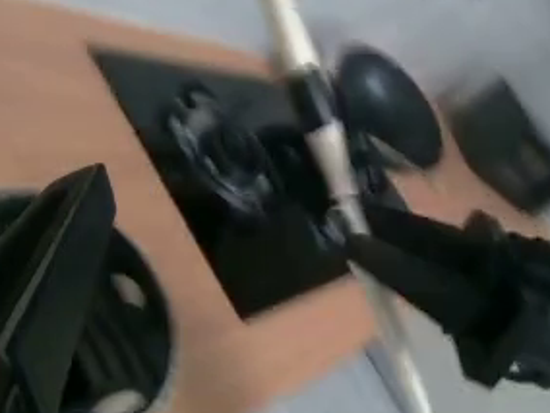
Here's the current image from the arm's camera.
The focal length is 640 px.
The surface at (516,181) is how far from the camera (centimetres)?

I'd estimate 167.6 cm.

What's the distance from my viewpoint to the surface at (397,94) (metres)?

Around 1.202 m.

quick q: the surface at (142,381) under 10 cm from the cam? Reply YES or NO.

NO.

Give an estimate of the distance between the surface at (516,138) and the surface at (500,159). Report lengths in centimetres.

My estimate is 6.8 cm.

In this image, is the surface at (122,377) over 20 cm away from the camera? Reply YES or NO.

YES.

